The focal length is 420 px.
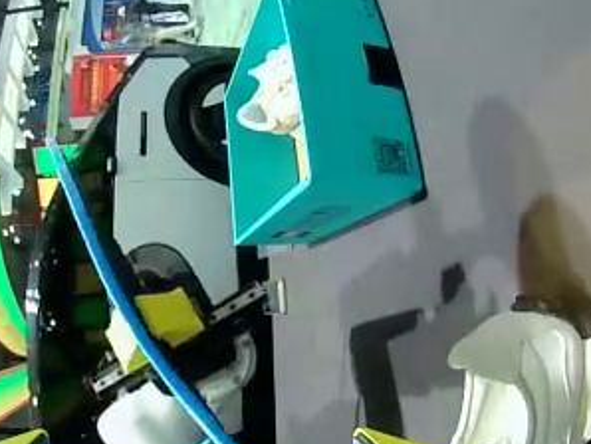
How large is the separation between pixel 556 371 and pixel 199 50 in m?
3.398

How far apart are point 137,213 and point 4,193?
185.89 inches

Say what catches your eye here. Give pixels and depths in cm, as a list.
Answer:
- teal shoebox (324, 108): 43.3 cm
- white sneaker (528, 387): 20.5 cm

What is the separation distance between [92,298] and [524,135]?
108.47 inches

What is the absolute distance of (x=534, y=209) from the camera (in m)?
0.310

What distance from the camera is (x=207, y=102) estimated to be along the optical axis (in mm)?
2959

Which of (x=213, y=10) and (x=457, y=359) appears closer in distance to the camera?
(x=457, y=359)

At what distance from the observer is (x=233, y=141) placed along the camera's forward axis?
78.8cm

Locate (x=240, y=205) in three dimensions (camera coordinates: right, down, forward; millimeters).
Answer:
(-99, -31, 764)

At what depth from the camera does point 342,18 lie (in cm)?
48.0

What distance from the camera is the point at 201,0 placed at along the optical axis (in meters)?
5.826

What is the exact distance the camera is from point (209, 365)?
27.9 cm

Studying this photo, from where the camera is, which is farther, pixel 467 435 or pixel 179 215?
pixel 179 215

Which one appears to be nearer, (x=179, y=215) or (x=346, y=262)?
(x=346, y=262)

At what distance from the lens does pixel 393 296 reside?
0.516 metres

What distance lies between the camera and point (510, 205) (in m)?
0.336

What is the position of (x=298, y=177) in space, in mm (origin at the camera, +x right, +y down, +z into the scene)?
(7, -87, 816)

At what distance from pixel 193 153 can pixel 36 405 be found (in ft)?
6.734
